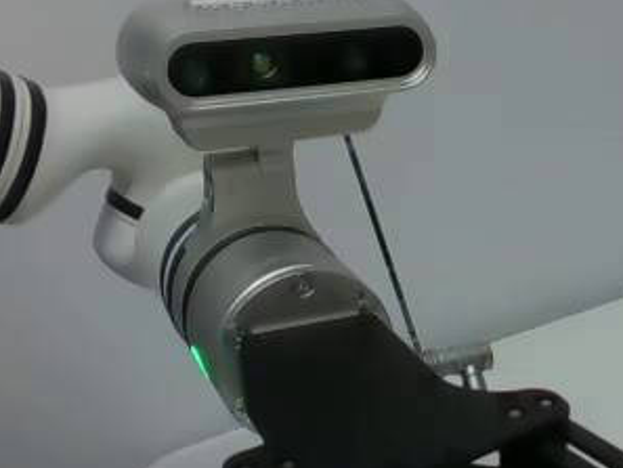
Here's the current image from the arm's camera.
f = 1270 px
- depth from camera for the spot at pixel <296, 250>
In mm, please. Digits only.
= 380
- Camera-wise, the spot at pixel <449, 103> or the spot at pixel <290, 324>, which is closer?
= spot at pixel <290, 324>
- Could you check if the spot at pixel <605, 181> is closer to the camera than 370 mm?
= nope
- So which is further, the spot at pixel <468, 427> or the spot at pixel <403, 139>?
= spot at pixel <403, 139>
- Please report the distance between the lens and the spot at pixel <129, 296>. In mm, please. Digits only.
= 810
